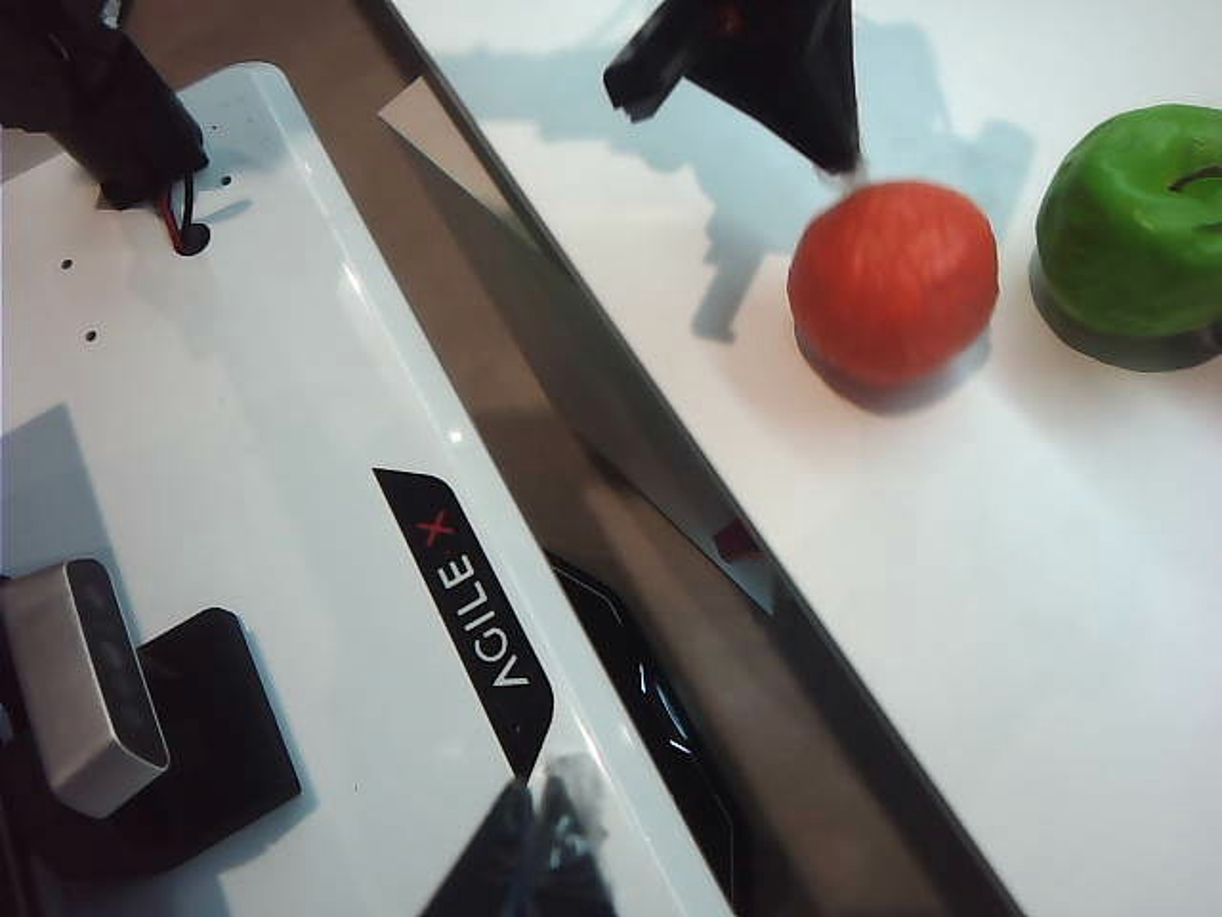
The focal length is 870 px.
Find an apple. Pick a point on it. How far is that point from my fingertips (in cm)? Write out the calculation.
Where the fingertips would meet: at (540, 793), depth ≈ 9.6 cm
Apple: at (892, 272), depth ≈ 29.3 cm
Forward = object depth - fingertip depth = 29.3 - 9.6 = 19.7 cm
Right of the fingertips ≈ 10.0 cm
Down from the fingertips ≈ -9.9 cm
Total distance = √(forward² + right² + down²) = √(19.7² + 10.0² + (-9.9)²) = 24.2 cm
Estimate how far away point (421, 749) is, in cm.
33.4
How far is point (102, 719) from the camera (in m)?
0.235
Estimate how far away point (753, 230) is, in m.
0.388
